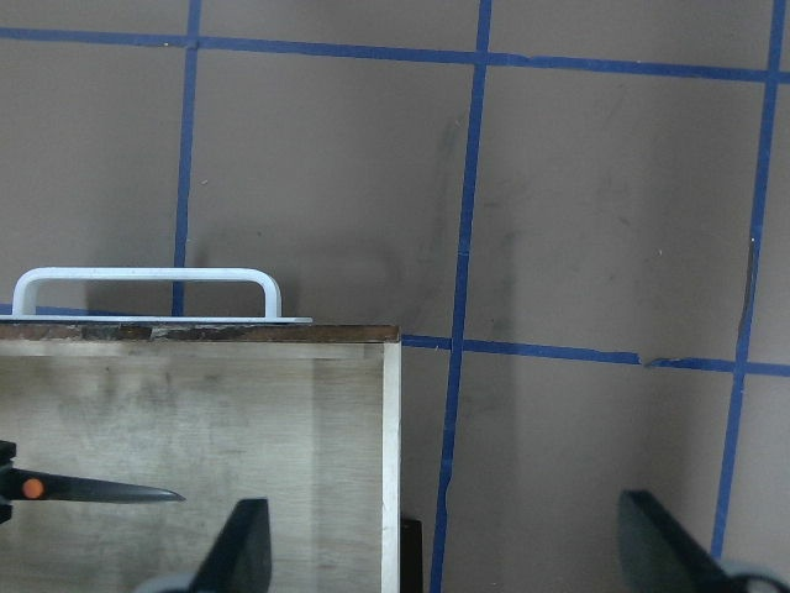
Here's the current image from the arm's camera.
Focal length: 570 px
Input: Along the gripper's pointing direction, would the white bar handle at (26, 293) lie beyond a 0.1 m advance?
Output: yes
Input: To point the jaws dead-on at the white bar handle at (26, 293), how much should they move horizontally and vertically in the gripper's frame?
Output: 0.250 m to the left; 0.042 m up
